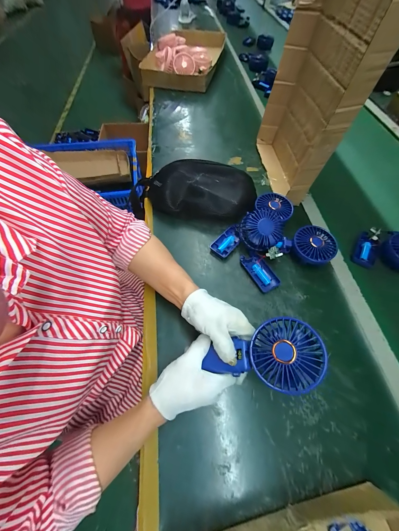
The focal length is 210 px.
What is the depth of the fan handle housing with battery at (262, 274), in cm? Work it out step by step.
Edges: (242, 255), (270, 291)
Physical size: about 9.7 cm
Apparent size = sqrt((270 - 242)^2 + (291 - 255)^2) = 46 px
Depth = focal length * physical size / apparent size = 210 * 9.7 / 46 = 44.3 cm
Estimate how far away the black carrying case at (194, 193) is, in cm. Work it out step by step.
Edges: (148, 187), (256, 193)
Physical size: about 26.8 cm
Apparent size = sqrt((256 - 148)^2 + (193 - 187)^2) = 108 px
Depth = focal length * physical size / apparent size = 210 * 26.8 / 108 = 52.1 cm
